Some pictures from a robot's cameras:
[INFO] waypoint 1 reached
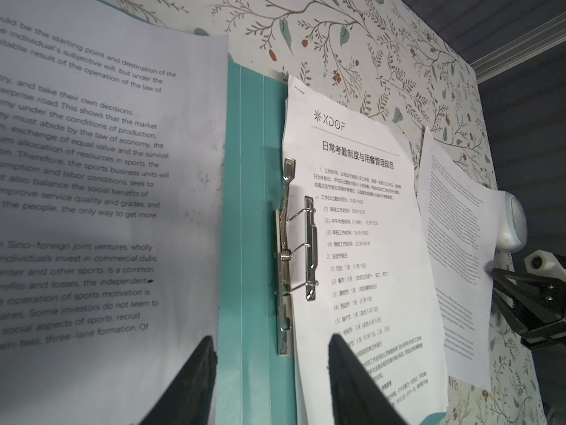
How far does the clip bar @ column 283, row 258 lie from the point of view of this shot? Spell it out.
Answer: Seventeen centimetres
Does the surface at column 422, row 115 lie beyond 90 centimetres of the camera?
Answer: No
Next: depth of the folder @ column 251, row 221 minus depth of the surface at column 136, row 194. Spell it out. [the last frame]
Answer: Four centimetres
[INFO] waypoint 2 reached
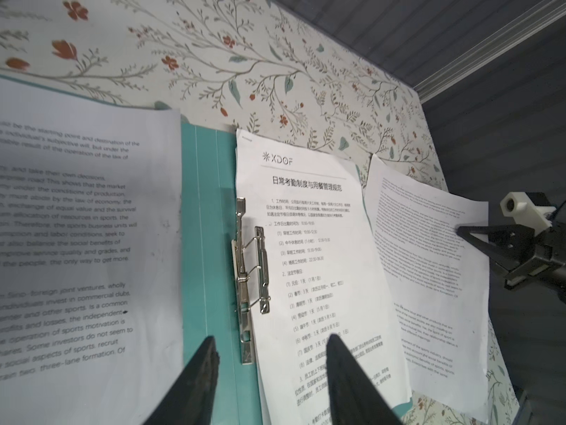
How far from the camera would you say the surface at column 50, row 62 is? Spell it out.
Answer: Seventeen centimetres
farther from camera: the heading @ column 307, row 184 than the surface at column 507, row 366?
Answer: No
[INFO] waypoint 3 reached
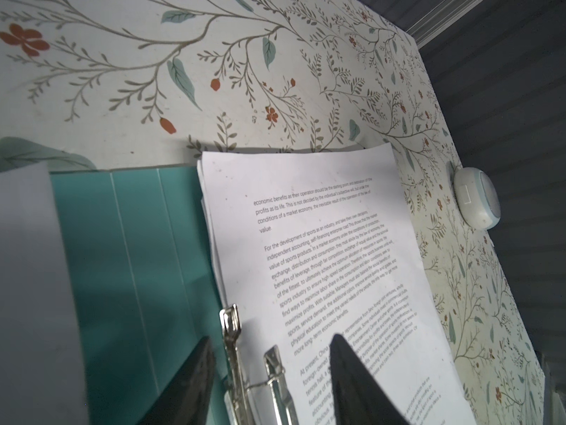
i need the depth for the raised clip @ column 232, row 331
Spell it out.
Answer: Eleven centimetres
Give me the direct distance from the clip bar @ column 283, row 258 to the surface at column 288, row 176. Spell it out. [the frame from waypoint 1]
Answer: Six centimetres
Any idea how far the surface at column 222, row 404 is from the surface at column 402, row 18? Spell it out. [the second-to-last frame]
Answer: Sixty-five centimetres
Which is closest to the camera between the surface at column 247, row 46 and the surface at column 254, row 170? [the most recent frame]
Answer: The surface at column 254, row 170
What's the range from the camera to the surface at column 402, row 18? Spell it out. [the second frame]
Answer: Forty-nine centimetres
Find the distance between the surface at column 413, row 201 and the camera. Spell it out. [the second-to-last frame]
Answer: Forty-three centimetres
